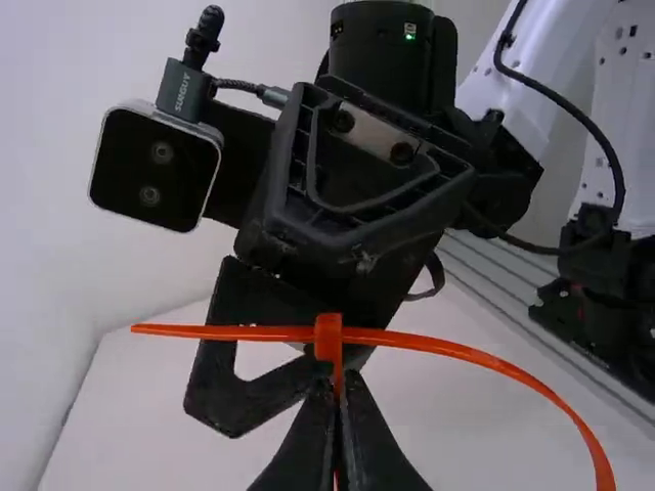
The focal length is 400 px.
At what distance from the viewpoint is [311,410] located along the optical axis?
7.3cm

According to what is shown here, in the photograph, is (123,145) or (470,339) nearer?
(123,145)

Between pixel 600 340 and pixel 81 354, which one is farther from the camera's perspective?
pixel 81 354

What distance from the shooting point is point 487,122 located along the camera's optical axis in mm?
248

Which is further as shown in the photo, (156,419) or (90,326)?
(90,326)

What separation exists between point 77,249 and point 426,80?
815 mm

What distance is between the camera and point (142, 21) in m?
0.698

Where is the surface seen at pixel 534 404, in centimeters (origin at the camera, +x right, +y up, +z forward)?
(22.5, -17.6, 45.0)

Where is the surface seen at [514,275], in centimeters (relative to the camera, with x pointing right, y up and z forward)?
(28.2, -4.2, 63.1)

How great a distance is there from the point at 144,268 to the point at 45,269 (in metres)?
0.173

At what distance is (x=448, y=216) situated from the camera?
12.8cm

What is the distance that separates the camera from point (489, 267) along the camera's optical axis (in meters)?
0.671

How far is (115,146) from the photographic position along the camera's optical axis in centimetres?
15.1

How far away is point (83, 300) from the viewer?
2.720 ft

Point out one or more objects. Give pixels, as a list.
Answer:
- red cable tie (455, 353)

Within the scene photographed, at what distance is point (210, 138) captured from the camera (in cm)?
15.6

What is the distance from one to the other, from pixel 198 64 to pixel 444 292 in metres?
0.601

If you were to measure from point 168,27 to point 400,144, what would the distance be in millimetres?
755
